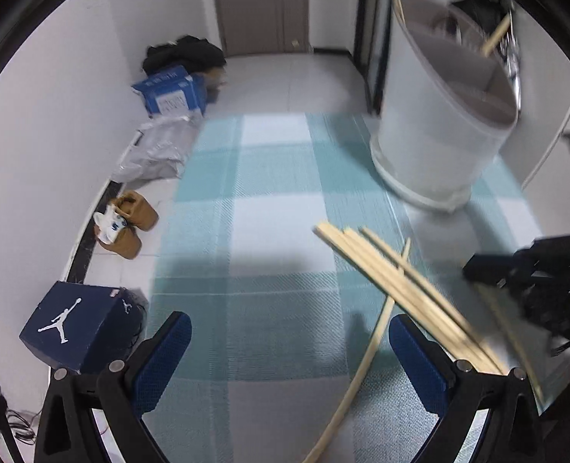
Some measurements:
> Distance from the surface at (427, 144) to the surface at (340, 401)? Roughly is fine.
18 cm.
> Depth of the surface at (461, 214) from the viewer? Roughly is fine.
18 cm.
> Please report the distance between the lens and the surface at (448, 276). Roughly is fine.
15 cm.
> Give the depth of the surface at (340, 401) relative to the camera. Roughly is fine.
11 cm.
> Let me know the depth of the surface at (196, 299). Roughly is fine.
15 cm.
> How far into the scene is the surface at (215, 153), counting from the camera? Roughly is fine.
23 cm.
